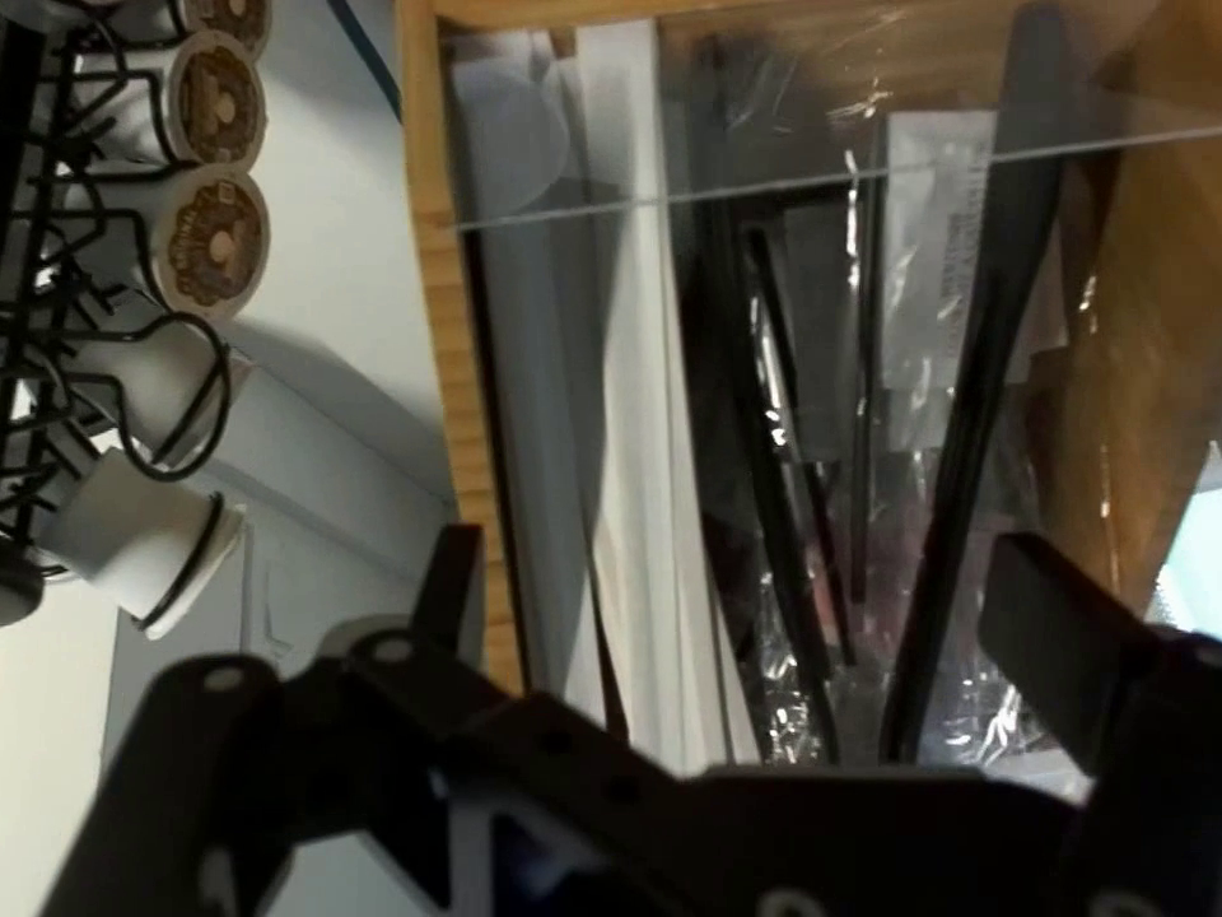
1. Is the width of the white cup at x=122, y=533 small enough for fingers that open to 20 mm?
No.
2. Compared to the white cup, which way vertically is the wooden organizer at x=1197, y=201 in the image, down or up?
Up.
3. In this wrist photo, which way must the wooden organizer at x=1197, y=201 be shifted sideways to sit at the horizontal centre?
Left.
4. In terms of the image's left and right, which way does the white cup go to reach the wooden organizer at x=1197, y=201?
Right.
